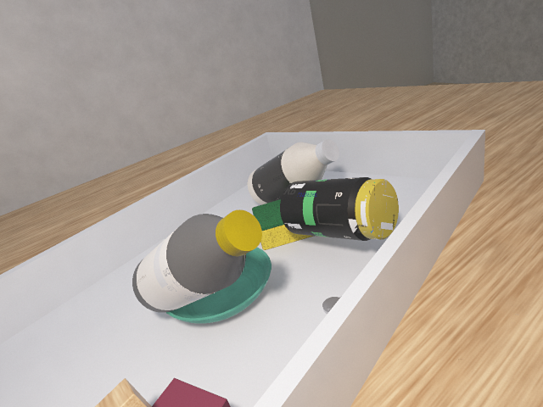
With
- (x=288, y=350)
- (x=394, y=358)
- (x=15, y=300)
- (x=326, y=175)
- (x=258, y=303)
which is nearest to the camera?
(x=394, y=358)

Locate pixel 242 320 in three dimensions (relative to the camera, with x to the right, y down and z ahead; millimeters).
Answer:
(-30, 120, 354)

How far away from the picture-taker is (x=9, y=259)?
639 millimetres

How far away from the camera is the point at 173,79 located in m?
1.09

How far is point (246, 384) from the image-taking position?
0.940 ft

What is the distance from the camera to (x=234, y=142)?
101.7 centimetres

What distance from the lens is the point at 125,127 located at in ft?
3.40

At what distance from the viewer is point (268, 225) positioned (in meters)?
0.44

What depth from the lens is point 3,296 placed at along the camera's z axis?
0.41 metres

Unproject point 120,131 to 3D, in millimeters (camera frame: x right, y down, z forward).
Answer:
(-451, -217, 1033)

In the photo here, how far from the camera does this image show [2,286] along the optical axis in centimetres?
40.8

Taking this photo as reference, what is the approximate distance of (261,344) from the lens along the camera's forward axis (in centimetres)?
32.0

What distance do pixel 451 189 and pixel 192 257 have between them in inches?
11.40

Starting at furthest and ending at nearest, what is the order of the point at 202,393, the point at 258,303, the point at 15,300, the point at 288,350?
1. the point at 15,300
2. the point at 258,303
3. the point at 288,350
4. the point at 202,393

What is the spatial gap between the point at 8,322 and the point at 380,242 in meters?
0.46

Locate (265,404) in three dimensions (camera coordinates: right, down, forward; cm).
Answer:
(-0.4, 11.0, 19.0)

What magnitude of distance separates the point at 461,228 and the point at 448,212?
0.151 feet

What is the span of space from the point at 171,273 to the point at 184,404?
3.49 inches

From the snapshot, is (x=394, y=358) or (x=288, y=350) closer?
(x=394, y=358)

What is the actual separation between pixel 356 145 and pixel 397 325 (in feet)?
1.14

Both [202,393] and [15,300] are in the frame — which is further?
[15,300]

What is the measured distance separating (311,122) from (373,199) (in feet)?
2.36

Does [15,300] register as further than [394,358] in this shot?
Yes
